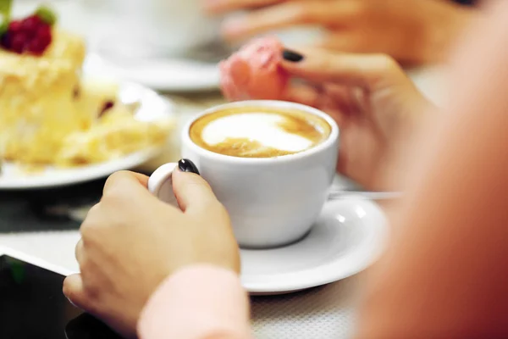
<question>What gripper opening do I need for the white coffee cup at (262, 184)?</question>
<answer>About 0.087 m.</answer>
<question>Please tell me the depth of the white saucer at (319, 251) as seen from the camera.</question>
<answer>About 0.546 m.</answer>
